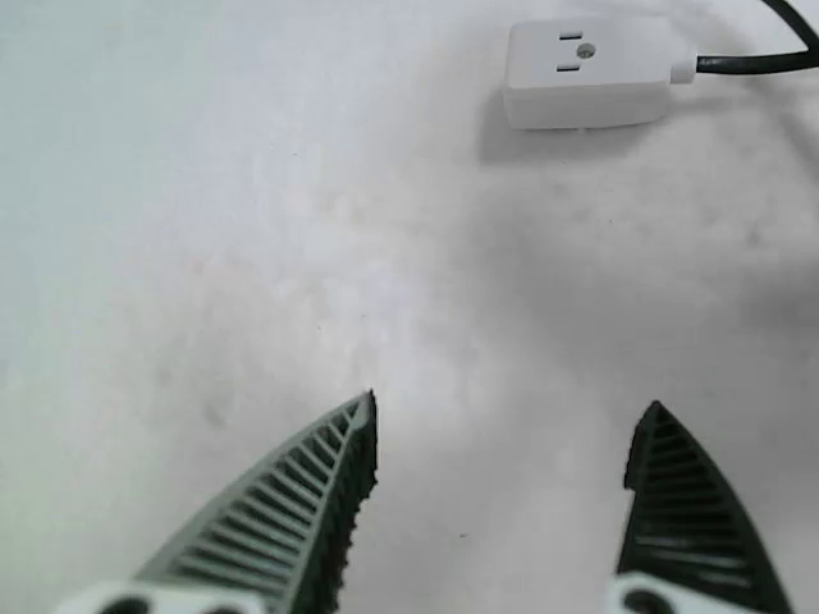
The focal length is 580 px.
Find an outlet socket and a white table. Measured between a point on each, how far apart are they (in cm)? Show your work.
Outlet socket: pixel (589, 72), depth ≈ 17.5 cm
White table: pixel (191, 191), depth ≈ 23.7 cm
Offset in the image plane ≈ 14.5 cm
Depth offset = 23.7 − 17.5 = 6.2 cm
Distance = √(offset in the image plane² + depth offset²) = √(14.5² + 6.2²) = 15.8 cm
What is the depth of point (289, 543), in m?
0.084
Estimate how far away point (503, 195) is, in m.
0.193
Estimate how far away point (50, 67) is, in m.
0.298
